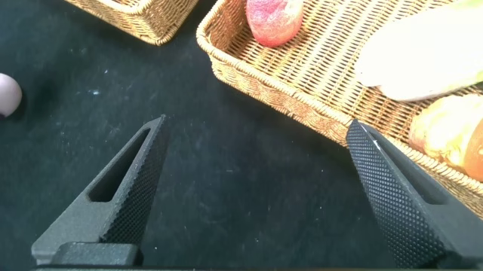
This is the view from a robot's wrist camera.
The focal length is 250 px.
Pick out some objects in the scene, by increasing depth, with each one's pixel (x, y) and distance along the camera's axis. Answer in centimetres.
- white long vegetable: [429, 53], 21.5 cm
- red peach: [273, 23], 27.0 cm
- wicker basket: [309, 79], 30.0 cm
- wicker basket: [154, 22], 32.4 cm

